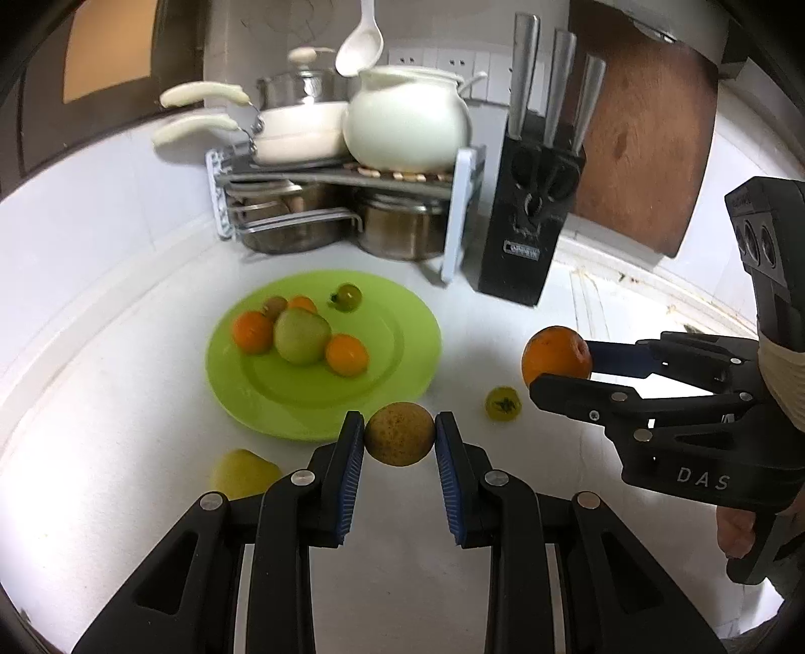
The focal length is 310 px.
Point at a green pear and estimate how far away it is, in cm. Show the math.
Pixel: (303, 334)
Edge pixels: (291, 362), (309, 311)
Span in the image = sqrt((309 - 291)**2 + (362 - 311)**2) = 54 px
Real span ~ 4.5 cm
Depth = focal length * real span / span in the image = 310 * 4.5 / 54 = 25.8 cm
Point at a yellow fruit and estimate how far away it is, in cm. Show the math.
Pixel: (401, 432)
Edge pixels: (399, 402), (399, 466)
Span in the image = 466 - 402 = 64 px
Real span ~ 2.5 cm
Depth = focal length * real span / span in the image = 310 * 2.5 / 64 = 12.1 cm
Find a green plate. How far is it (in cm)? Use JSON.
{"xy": [280, 398], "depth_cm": 23.4}
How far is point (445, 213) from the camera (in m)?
0.374
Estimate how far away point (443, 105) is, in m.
0.254
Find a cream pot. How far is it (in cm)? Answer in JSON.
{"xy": [406, 121], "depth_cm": 25.9}
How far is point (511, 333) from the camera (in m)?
0.325
